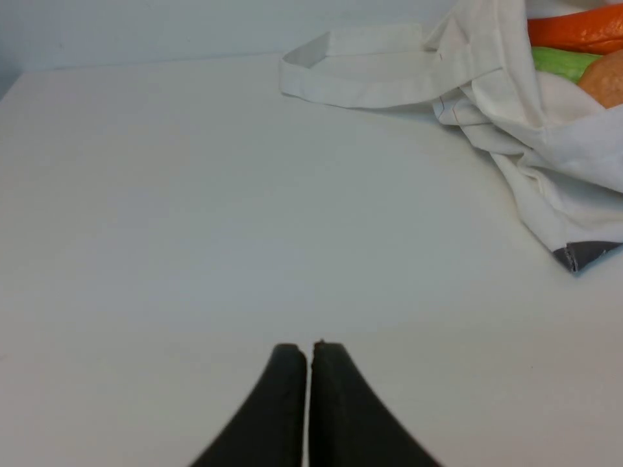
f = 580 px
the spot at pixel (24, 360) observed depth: 29.5 cm
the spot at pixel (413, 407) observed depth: 26.5 cm
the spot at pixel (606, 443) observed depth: 24.8 cm
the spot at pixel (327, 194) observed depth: 38.4 cm
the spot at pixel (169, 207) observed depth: 38.4 cm
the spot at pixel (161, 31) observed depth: 52.6 cm
